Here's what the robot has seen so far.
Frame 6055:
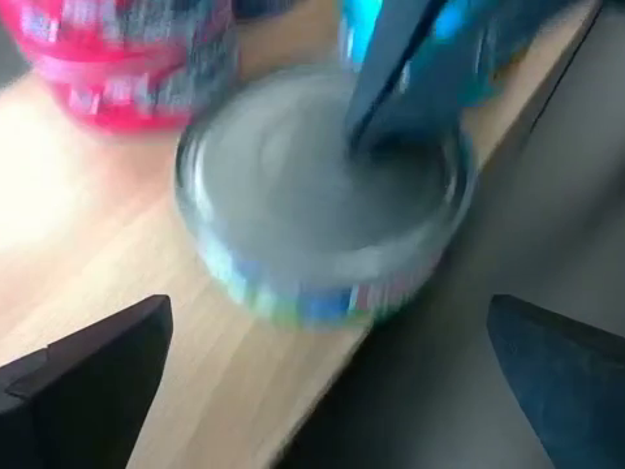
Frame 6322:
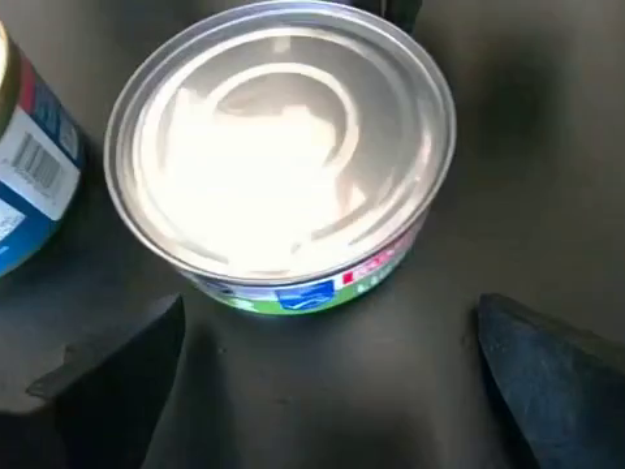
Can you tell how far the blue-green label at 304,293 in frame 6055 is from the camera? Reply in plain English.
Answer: The camera's distance to the blue-green label at 304,293 in frame 6055 comes out to 129 mm.
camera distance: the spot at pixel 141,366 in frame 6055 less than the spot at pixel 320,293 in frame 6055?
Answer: Yes.
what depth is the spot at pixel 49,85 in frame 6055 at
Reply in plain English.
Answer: From the lens, the spot at pixel 49,85 in frame 6055 is about 162 mm away.
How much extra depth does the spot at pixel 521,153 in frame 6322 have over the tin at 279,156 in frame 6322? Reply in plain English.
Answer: Compared with the tin at 279,156 in frame 6322, the spot at pixel 521,153 in frame 6322 is farther from the lens by 36 mm.
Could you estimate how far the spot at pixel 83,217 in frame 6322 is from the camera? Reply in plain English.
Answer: As far as I can tell, the spot at pixel 83,217 in frame 6322 is 130 mm from the camera.
